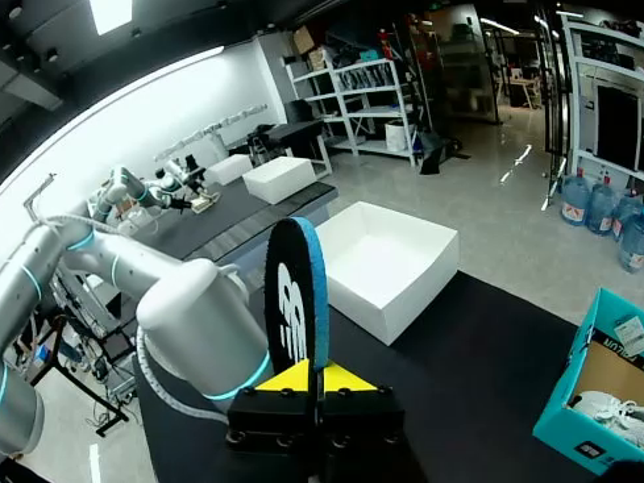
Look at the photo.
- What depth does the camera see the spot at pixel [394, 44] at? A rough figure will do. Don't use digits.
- two hundred fifty-four centimetres
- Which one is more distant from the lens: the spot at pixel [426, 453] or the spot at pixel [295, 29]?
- the spot at pixel [295, 29]
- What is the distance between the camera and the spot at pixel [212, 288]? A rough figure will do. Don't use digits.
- twenty-two centimetres
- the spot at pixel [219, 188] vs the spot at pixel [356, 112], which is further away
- the spot at pixel [356, 112]
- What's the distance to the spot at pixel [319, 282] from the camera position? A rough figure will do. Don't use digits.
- eleven centimetres
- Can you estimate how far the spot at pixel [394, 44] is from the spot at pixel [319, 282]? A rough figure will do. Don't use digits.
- three hundred forty-seven centimetres
